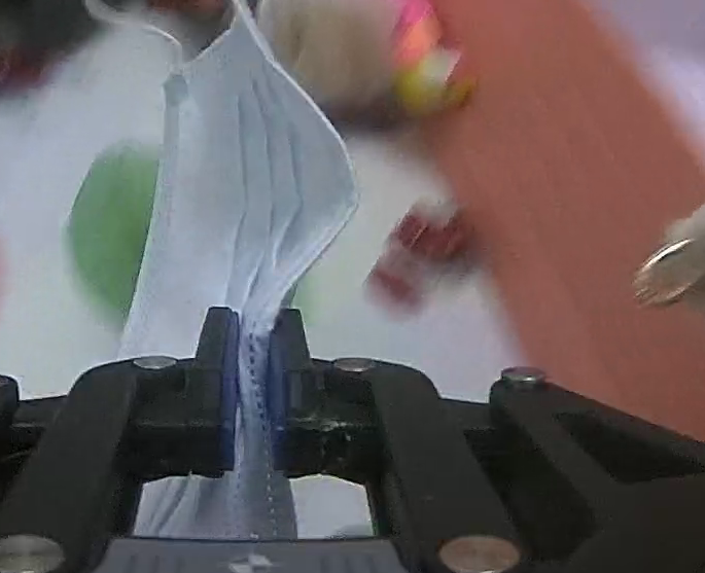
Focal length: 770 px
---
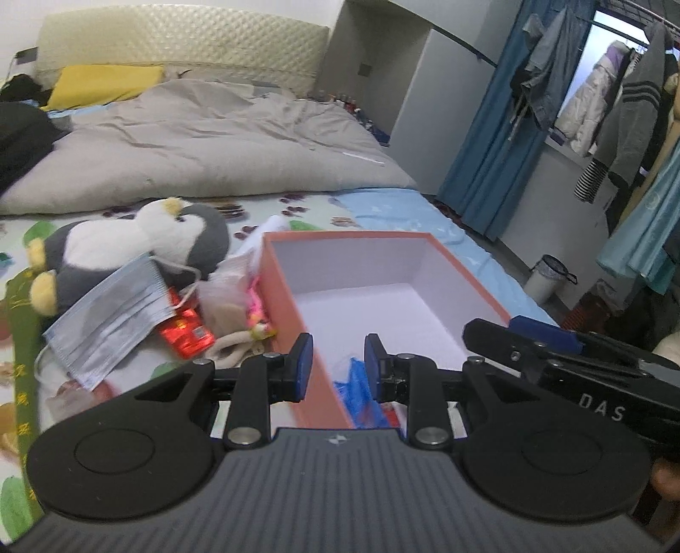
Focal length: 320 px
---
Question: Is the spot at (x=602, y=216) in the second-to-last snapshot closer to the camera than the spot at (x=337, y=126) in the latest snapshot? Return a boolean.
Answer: True

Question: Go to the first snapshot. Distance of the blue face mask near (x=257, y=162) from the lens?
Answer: 171 millimeters.

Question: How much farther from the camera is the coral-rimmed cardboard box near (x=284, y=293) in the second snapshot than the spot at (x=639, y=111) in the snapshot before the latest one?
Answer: 100 millimeters.

